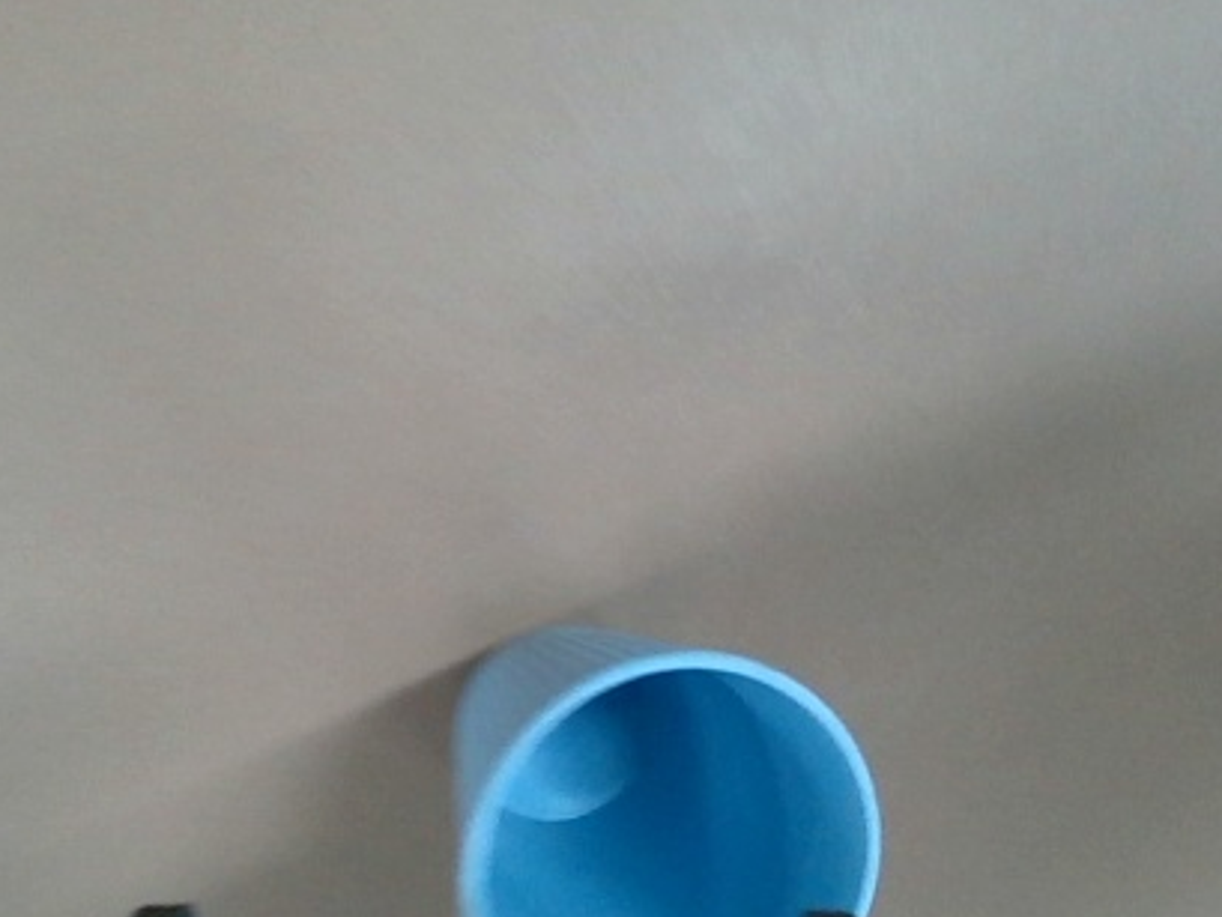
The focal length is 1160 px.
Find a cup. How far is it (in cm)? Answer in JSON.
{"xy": [667, 802], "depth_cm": 29.4}
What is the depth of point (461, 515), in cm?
30.5
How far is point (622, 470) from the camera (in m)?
0.313
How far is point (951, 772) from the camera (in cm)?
34.6
